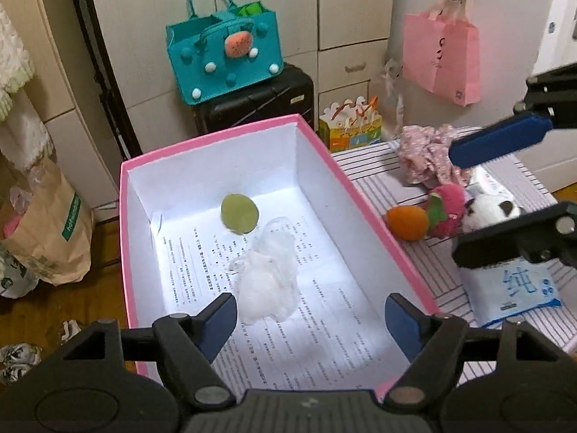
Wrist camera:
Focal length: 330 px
Measuring horizontal pixel position from the image's left edge, is the green egg-shaped sponge at pixel x=240, y=213 nearer to that edge than the orange sponge at pixel x=408, y=223? yes
If this picture were rotated 180 degrees, would the orange sponge at pixel x=408, y=223 end up to the right or left of the green egg-shaped sponge at pixel x=240, y=213? left
